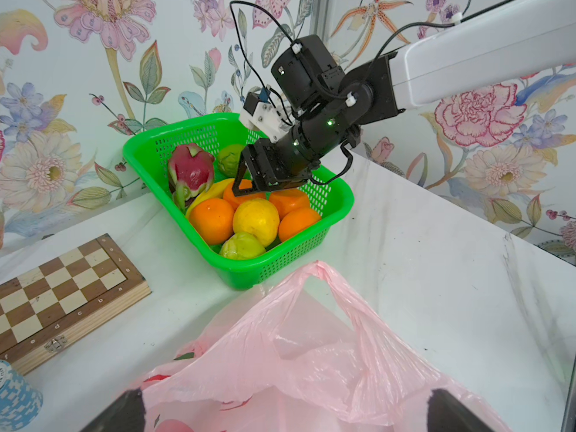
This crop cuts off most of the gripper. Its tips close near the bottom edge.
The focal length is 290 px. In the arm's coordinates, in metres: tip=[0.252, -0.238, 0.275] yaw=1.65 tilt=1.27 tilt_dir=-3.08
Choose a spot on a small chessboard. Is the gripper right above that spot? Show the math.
Small chessboard: pixel (42, 310)
Spot straight below the gripper: below the picture
Offset right in the picture ~ -0.288 m
Offset up in the picture ~ 0.180 m
Picture right, in the arm's axes = (cos(yaw), sin(yaw)) = (cos(1.65), sin(1.65)) = (-0.079, 0.997)
Picture up, in the arm's axes = (-sin(yaw), cos(yaw)) = (-0.997, -0.079)
Move = offset right * picture right + offset up * picture up = -0.288 * (-0.079, 0.997) + 0.180 * (-0.997, -0.079) = (-0.157, -0.301) m
Goal = tip + move = (0.252, -0.238) + (-0.157, -0.301) = (0.095, -0.539) m
Length of the move = sqrt((-0.157)**2 + (-0.301)**2) = 0.339 m
Lined up (within 0.02 m)? 0.339 >= 0.02, so no
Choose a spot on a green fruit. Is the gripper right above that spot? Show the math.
Green fruit: pixel (242, 247)
Spot straight below the gripper: below the picture
Offset right in the picture ~ -0.045 m
Offset up in the picture ~ 0.263 m
Picture right, in the arm's axes = (cos(yaw), sin(yaw)) = (cos(1.65), sin(1.65)) = (-0.079, 0.997)
Picture up, in the arm's axes = (-sin(yaw), cos(yaw)) = (-0.997, -0.079)
Move = offset right * picture right + offset up * picture up = -0.045 * (-0.079, 0.997) + 0.263 * (-0.997, -0.079) = (-0.259, -0.066) m
Goal = tip + move = (0.252, -0.238) + (-0.259, -0.066) = (-0.007, -0.304) m
Length of the move = sqrt((-0.259)**2 + (-0.066)**2) = 0.267 m
Lined up (within 0.02 m)? 0.267 >= 0.02, so no
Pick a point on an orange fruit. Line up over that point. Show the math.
Orange fruit: pixel (300, 218)
Spot straight below the gripper: below the picture
Offset right in the picture ~ 0.039 m
Offset up in the picture ~ 0.320 m
Picture right, in the arm's axes = (cos(yaw), sin(yaw)) = (cos(1.65), sin(1.65)) = (-0.079, 0.997)
Picture up, in the arm's axes = (-sin(yaw), cos(yaw)) = (-0.997, -0.079)
Move = offset right * picture right + offset up * picture up = 0.039 * (-0.079, 0.997) + 0.320 * (-0.997, -0.079) = (-0.322, 0.014) m
Goal = tip + move = (0.252, -0.238) + (-0.322, 0.014) = (-0.070, -0.224) m
Length of the move = sqrt((-0.322)**2 + 0.014**2) = 0.322 m
Lined up to begin with (within 0.02 m)? 0.322 >= 0.02, so no
